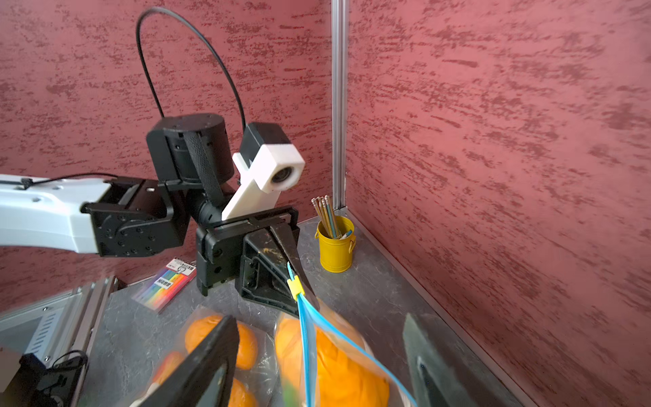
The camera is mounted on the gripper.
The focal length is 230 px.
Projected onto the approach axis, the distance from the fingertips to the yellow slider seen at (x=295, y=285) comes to 67 millimetres.
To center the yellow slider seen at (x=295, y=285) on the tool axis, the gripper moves 21 millimetres left and 46 millimetres down.
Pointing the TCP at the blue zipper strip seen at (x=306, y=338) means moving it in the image down.
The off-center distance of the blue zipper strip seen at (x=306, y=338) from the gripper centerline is 11 millimetres left.
